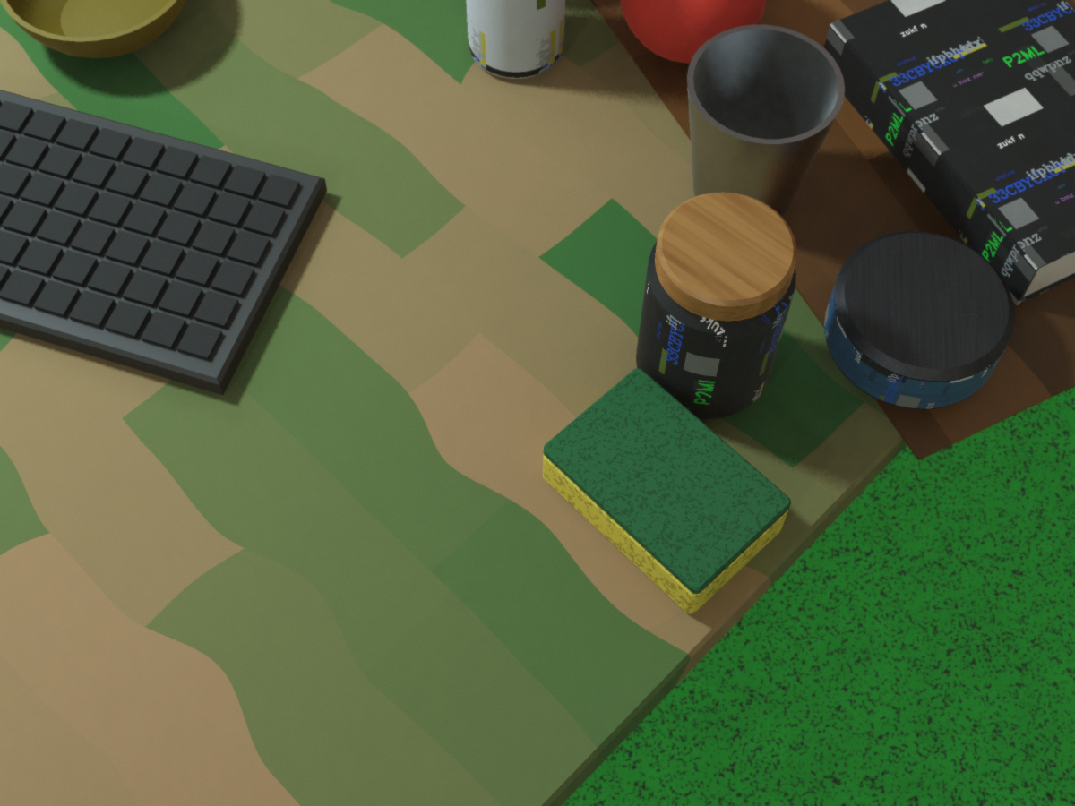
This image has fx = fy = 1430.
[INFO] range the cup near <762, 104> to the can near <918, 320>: 0.146 m.
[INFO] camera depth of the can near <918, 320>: 0.668 m.
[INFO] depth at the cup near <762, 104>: 0.733 m.
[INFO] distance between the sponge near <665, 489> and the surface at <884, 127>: 0.257 m.
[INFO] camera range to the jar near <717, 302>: 0.598 m.
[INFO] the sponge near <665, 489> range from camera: 0.631 m.
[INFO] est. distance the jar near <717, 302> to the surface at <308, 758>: 0.257 m.
